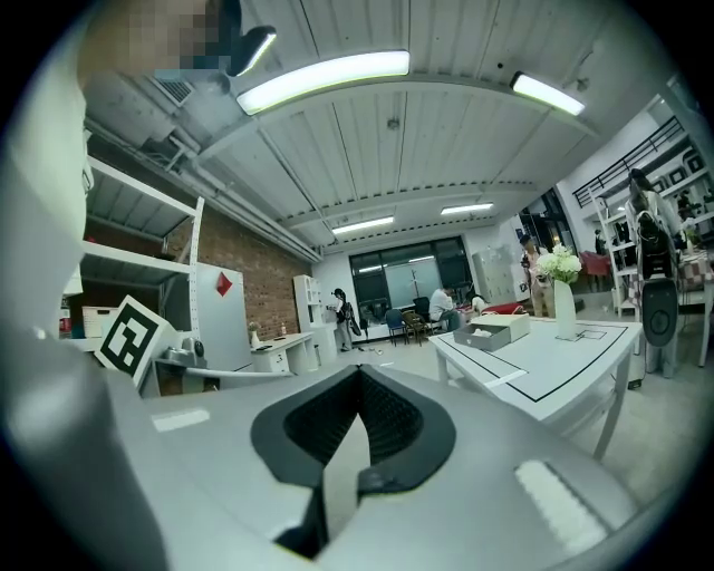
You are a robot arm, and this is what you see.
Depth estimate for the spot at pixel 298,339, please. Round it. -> Around 87 in.
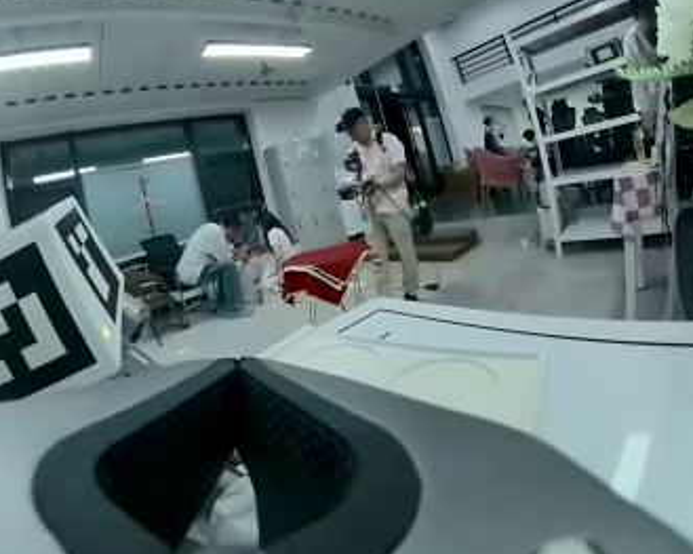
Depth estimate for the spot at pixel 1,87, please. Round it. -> Around 57 in.
